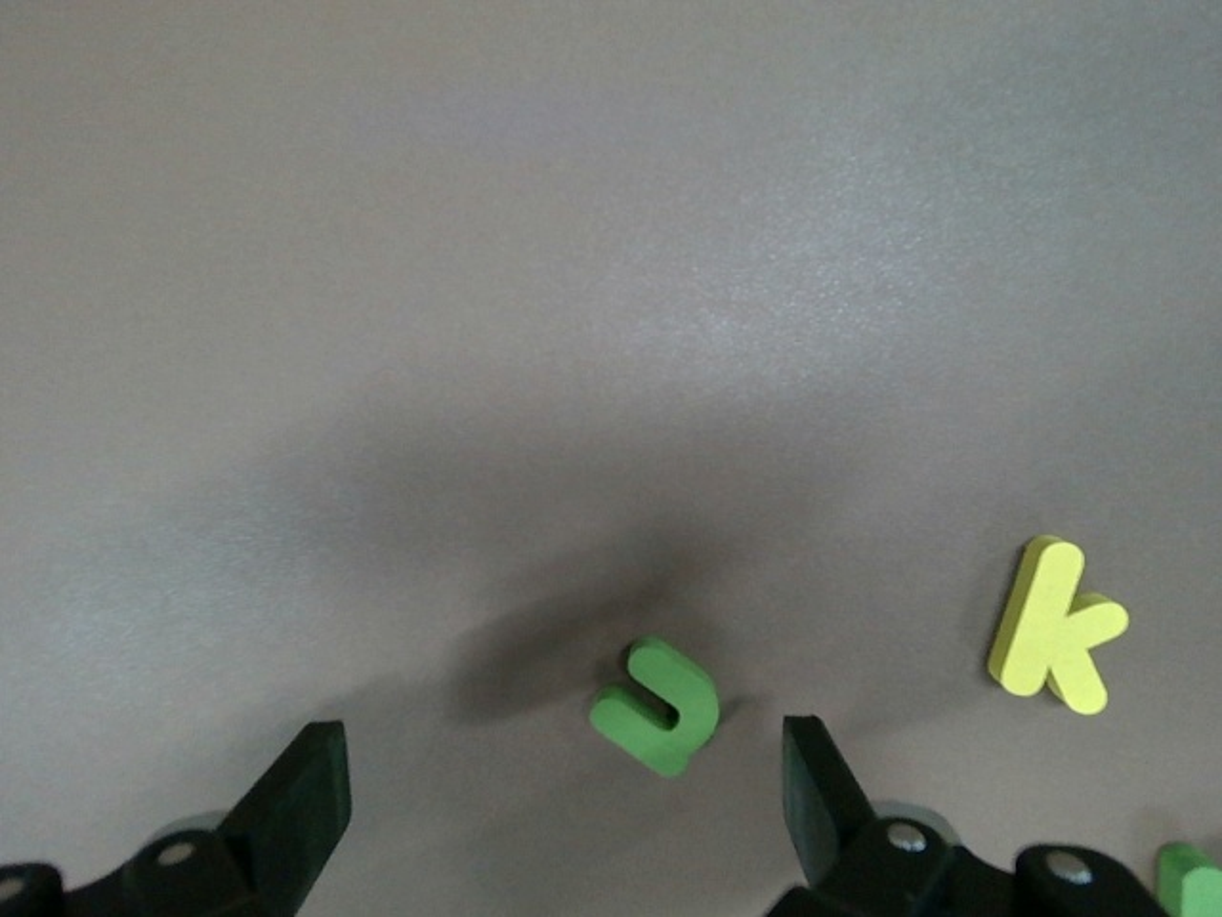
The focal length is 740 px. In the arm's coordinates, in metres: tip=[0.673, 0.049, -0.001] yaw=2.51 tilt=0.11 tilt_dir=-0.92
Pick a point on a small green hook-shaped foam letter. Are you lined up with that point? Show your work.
Small green hook-shaped foam letter: pixel (659, 736)
Going straight down, the gripper lands at: (570, 719)
Error right in the image ≈ 0.021 m
Error up in the image ≈ -0.001 m
Image right, in the arm's axes = (cos(yaw), sin(yaw)) = (cos(2.51), sin(2.51)) = (-0.807, 0.590)
Image up, in the arm's axes = (-sin(yaw), cos(yaw)) = (-0.590, -0.807)
Move = error right * image right + error up * image up = 0.021 * (-0.807, 0.590) + (-0.001) * (-0.590, -0.807) = (-0.016, 0.013) m
Target = tip + move = (0.673, 0.049) + (-0.016, 0.013) = (0.657, 0.062) m
Distance to move = sqrt((-0.016)^2 + 0.013^2) = 0.021 m
Lined up (within 0.02 m)? 0.021 >= 0.02, so no
